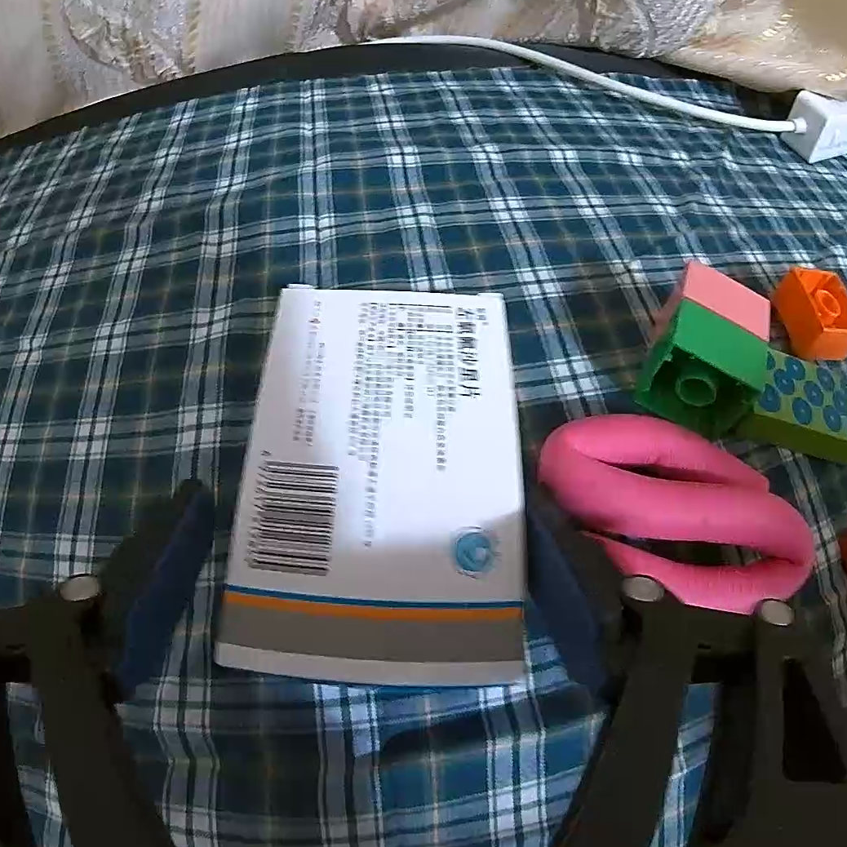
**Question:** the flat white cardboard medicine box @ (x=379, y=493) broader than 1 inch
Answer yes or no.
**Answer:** yes

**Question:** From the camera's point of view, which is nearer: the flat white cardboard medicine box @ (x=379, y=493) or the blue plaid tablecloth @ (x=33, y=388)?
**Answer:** flat white cardboard medicine box

